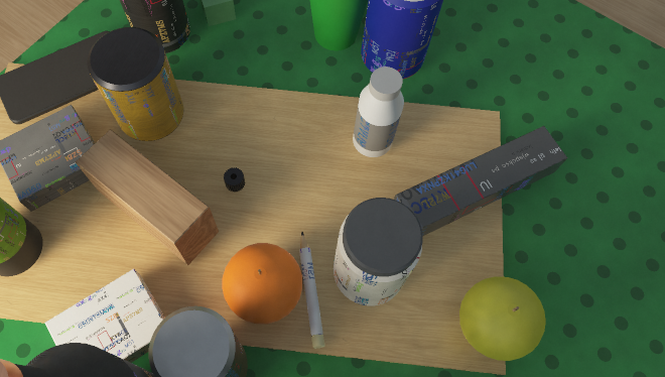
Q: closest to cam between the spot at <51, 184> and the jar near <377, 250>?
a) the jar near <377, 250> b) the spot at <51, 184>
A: a)
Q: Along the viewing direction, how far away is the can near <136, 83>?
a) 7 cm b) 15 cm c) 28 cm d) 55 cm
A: d)
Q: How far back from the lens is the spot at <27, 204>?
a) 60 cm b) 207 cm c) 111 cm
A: a)
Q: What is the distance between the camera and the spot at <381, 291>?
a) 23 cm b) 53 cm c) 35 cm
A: b)
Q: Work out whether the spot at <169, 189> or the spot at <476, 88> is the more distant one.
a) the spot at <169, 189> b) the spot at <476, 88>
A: b)
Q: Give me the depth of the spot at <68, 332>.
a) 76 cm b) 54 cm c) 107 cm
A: b)
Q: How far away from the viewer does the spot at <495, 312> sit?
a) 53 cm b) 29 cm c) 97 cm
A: a)
